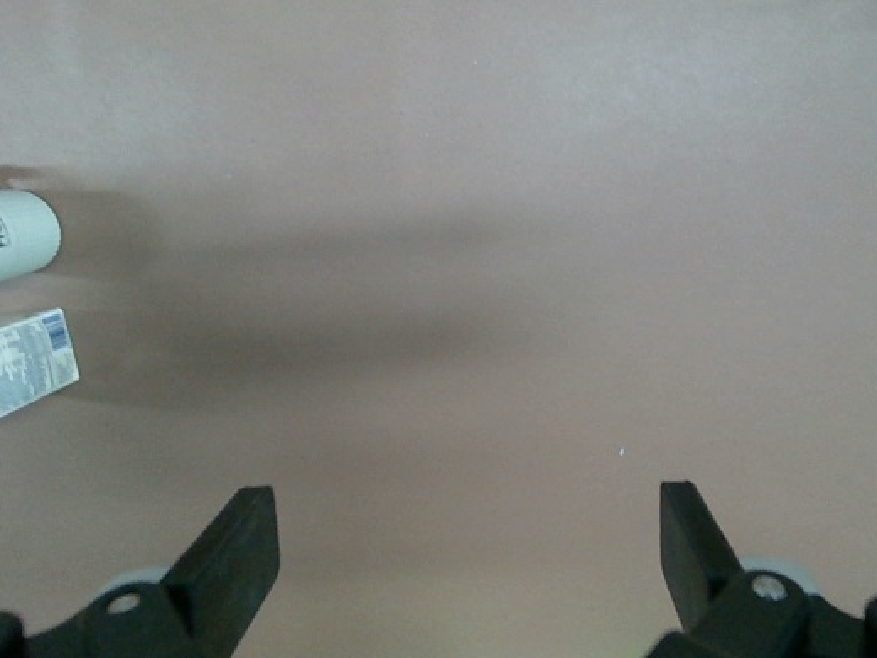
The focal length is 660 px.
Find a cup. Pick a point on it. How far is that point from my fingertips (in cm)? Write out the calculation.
Where the fingertips would meet: at (472, 493), depth ≈ 16.4 cm
Cup: at (14, 226), depth ≈ 56.0 cm
Forward = object depth - fingertip depth = 56.0 - 16.4 = 39.6 cm
Right of the fingertips ≈ -42.4 cm
Down from the fingertips ≈ -8.5 cm
Distance = √(forward² + right² + down²) = √(39.6² + (-42.4)² + (-8.5)²) = 58.6 cm
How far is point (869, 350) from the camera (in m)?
0.592
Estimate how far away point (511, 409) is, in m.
0.616
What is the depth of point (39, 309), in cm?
61.6
